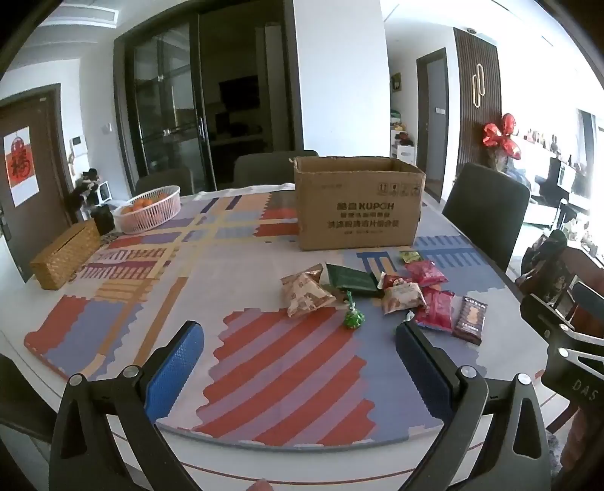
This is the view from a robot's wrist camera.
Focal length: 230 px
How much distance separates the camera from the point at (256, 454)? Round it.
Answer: 15 centimetres
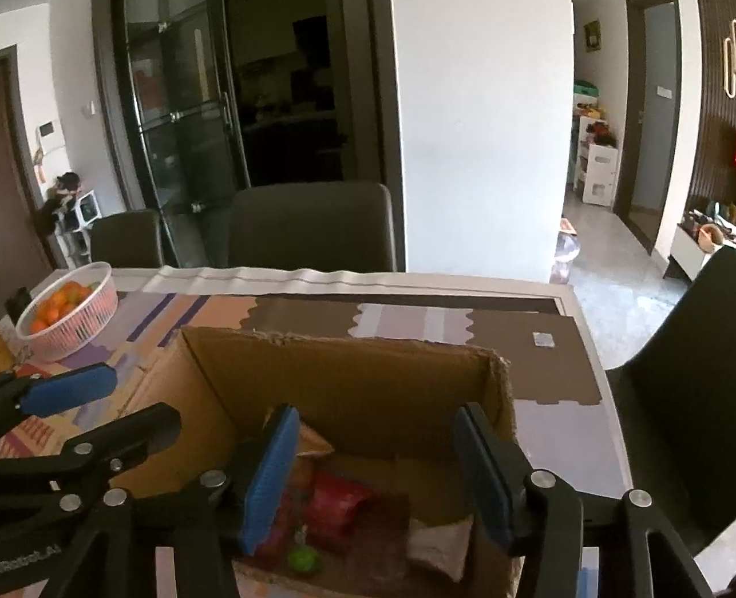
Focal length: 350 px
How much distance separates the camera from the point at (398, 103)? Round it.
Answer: 105 centimetres
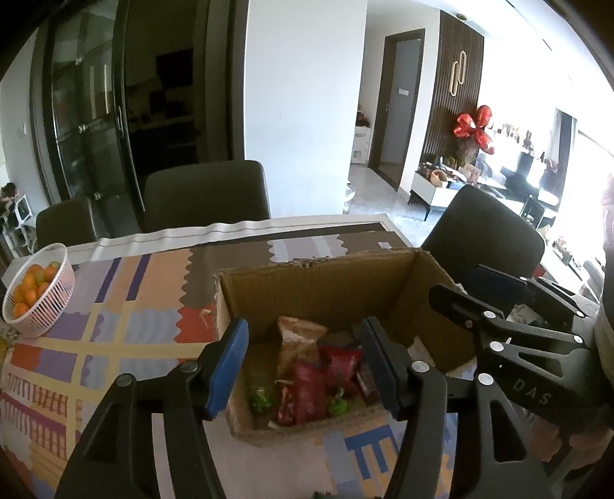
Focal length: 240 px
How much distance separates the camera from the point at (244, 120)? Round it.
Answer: 100 centimetres
